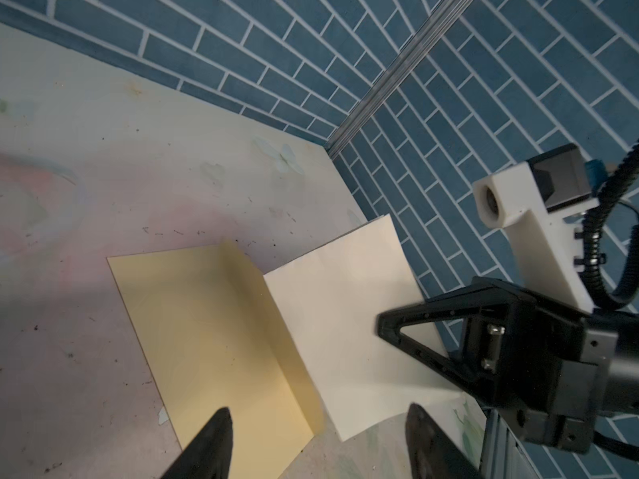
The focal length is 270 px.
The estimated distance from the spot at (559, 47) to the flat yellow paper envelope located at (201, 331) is 72.4 cm.
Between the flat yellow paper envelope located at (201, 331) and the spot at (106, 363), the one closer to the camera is the spot at (106, 363).
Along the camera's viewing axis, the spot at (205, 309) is 26.2 cm out.
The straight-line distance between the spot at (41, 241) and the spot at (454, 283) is 68.2 cm.
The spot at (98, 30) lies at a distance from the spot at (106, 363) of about 39.3 cm.
